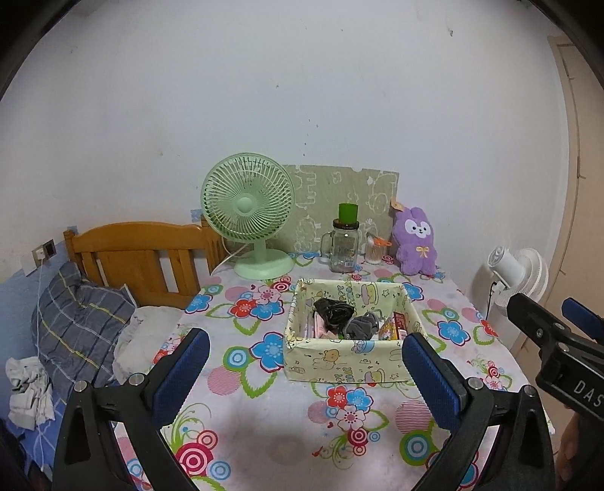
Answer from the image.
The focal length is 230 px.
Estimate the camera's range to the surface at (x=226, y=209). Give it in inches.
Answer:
Close to 19.0 in.
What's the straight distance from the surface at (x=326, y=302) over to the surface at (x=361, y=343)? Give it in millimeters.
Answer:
Roughly 120 mm in a straight line.
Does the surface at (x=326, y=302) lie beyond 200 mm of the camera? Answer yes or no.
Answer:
Yes.
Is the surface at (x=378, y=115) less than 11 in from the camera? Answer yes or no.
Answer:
No.
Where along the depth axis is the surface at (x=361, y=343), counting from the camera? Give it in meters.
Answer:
The surface at (x=361, y=343) sits about 0.270 m away.
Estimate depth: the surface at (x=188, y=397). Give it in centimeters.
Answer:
Around 27.7 cm.
